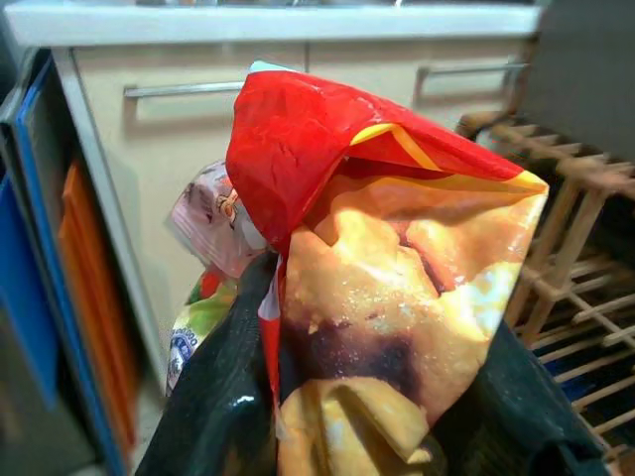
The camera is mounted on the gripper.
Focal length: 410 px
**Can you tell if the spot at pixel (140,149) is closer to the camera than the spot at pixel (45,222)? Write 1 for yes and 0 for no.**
0

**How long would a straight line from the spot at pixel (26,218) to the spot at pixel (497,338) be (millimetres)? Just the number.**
527

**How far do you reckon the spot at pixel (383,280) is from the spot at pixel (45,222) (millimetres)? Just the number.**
492

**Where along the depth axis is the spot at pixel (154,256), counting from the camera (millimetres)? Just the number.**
646

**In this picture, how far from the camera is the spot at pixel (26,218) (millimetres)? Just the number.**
448

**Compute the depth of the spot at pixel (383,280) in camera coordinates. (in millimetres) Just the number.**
59

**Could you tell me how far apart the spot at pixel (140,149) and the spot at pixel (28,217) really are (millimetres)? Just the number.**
159

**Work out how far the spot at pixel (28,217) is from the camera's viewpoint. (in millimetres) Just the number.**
445

